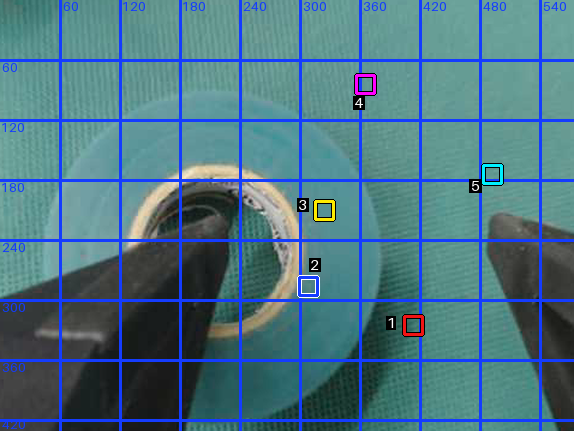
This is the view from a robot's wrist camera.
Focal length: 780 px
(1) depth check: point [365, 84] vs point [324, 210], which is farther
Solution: Point [365, 84] is farther.
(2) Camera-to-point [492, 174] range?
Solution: Its depth is about 7.7 inches.
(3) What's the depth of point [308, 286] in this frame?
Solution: 6.6 inches from the camera.
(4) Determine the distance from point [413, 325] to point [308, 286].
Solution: It's about 1.3 inches.
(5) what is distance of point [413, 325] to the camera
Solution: About 7.3 inches.
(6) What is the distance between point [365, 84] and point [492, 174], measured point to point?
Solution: Roughly 1.5 inches in a straight line.
